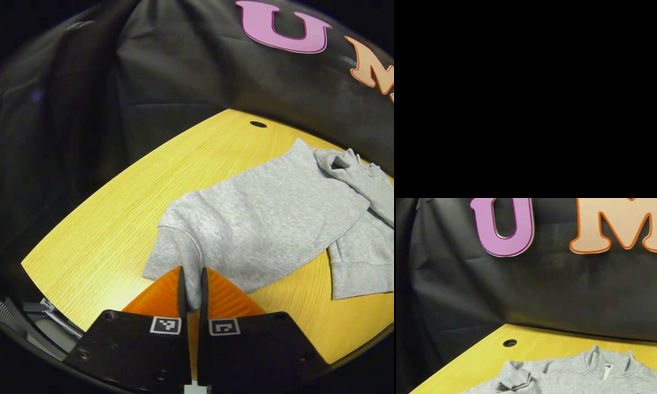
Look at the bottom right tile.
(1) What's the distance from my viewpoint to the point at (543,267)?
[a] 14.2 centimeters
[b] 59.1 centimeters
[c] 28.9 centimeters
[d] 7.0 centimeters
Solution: [b]
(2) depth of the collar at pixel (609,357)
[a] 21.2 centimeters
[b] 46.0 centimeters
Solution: [b]
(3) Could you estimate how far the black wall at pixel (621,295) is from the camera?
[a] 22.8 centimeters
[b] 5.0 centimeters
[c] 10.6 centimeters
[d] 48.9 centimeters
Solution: [d]
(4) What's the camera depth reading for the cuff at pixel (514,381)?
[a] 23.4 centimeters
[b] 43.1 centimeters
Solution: [b]
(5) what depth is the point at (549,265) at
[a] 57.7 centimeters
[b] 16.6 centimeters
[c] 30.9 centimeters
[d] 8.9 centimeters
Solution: [a]
